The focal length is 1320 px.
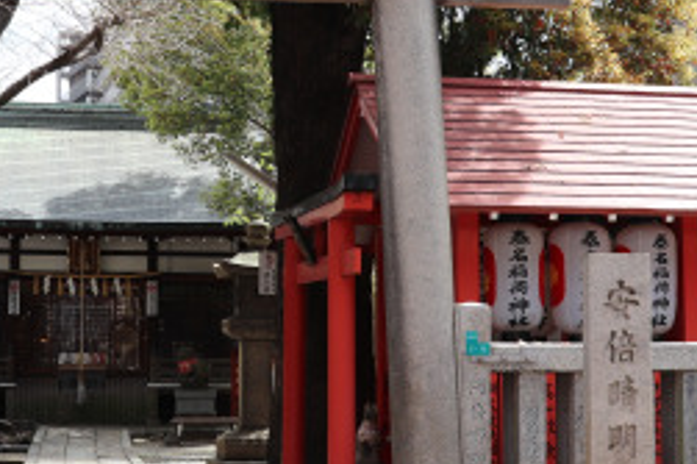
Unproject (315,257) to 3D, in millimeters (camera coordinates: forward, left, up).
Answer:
(11097, 284, -208)

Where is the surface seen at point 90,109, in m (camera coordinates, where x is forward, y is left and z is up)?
(30.39, 6.02, 2.85)

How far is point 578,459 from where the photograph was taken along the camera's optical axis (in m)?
7.93

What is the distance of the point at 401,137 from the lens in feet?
26.2

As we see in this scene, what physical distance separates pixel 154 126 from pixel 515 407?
60.5ft

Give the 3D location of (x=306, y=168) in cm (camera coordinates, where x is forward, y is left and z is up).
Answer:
(1249, 40, 61)

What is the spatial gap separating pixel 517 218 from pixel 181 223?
52.4 ft

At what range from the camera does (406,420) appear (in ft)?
25.6

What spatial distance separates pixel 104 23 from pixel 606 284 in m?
16.2

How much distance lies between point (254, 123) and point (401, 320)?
59.2 ft

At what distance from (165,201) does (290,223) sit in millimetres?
15212

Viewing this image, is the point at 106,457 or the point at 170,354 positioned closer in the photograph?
the point at 106,457

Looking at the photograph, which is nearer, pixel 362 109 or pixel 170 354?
pixel 362 109

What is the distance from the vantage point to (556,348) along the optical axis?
7905mm

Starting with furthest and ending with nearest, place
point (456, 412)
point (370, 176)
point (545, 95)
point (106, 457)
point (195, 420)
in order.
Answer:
point (195, 420)
point (106, 457)
point (545, 95)
point (370, 176)
point (456, 412)

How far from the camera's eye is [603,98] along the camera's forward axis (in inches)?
447

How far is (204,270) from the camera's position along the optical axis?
1046 inches

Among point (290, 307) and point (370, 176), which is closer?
point (370, 176)

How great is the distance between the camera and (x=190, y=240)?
26.7 meters

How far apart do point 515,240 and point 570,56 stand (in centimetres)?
323

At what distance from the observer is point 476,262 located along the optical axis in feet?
32.7

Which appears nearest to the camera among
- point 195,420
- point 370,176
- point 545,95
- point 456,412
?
point 456,412

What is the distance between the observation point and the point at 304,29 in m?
12.5
